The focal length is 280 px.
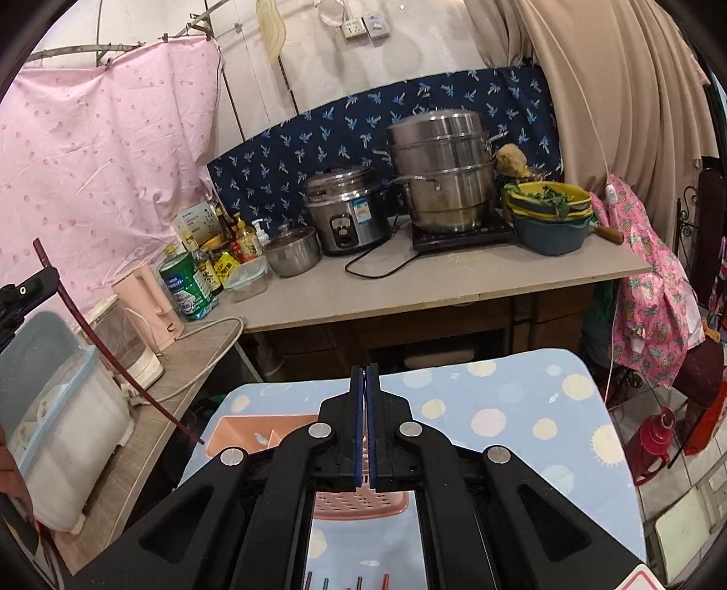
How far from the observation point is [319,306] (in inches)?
26.55

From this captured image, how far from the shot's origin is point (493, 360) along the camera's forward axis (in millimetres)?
424

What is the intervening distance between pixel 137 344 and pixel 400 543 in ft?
2.56

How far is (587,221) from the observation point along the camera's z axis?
50.1cm

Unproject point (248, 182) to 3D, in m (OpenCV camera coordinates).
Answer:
(-0.511, -0.536, 1.076)

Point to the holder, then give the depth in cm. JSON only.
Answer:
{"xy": [241, 431], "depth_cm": 28.4}

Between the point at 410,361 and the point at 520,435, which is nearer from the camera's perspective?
the point at 520,435

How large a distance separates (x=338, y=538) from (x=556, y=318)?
75.6 cm

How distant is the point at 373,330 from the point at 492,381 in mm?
413

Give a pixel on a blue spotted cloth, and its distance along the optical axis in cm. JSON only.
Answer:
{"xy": [523, 409], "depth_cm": 32.9}

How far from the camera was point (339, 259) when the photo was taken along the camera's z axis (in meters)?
0.90

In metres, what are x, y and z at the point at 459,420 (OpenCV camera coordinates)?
(0.129, 0.160, 0.351)

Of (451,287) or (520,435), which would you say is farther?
(451,287)

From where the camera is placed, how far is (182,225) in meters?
0.94

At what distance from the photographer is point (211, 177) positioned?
1063mm

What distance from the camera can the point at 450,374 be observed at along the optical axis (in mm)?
428

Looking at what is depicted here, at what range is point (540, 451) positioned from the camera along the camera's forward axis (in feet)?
0.87

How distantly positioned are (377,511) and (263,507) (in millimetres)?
293

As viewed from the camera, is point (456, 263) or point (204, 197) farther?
point (204, 197)
